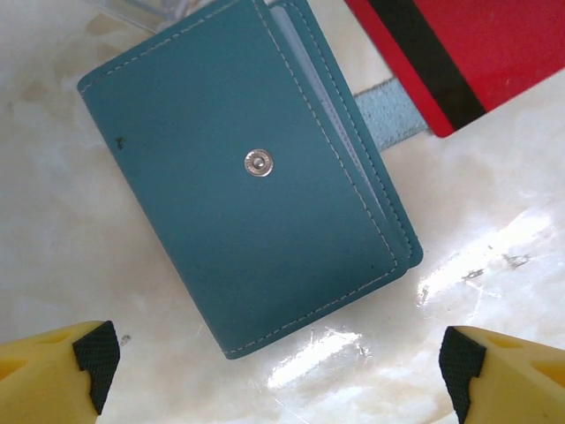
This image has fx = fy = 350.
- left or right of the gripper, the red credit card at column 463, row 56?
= right
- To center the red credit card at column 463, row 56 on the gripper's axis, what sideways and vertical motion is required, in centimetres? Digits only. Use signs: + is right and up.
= [6, 7]
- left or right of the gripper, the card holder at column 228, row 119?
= left
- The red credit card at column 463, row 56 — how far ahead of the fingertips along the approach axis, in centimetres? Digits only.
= 6
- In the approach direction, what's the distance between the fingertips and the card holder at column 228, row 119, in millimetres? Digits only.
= 42
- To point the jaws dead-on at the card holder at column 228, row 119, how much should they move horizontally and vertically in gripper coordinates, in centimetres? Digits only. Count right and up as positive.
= [-2, 5]
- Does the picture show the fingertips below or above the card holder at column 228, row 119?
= below
